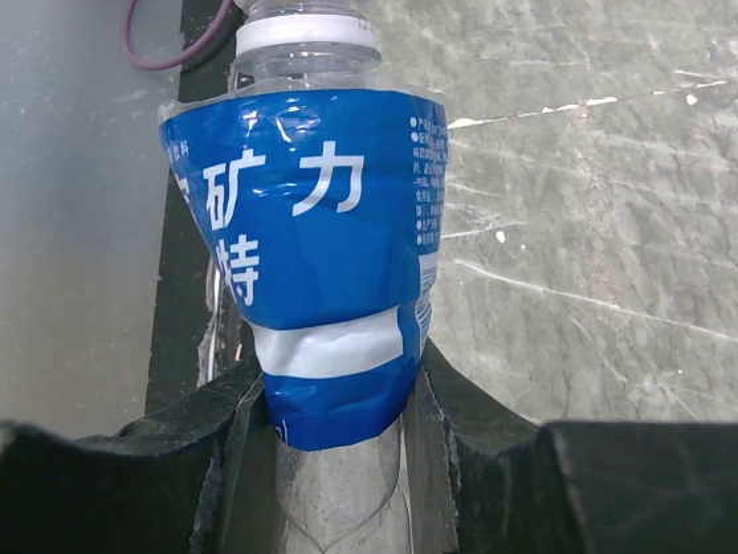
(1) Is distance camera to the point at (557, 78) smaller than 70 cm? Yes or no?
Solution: yes
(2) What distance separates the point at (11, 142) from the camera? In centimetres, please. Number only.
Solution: 49.0
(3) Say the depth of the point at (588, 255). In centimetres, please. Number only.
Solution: 30.8
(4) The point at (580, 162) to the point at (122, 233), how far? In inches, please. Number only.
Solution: 13.6
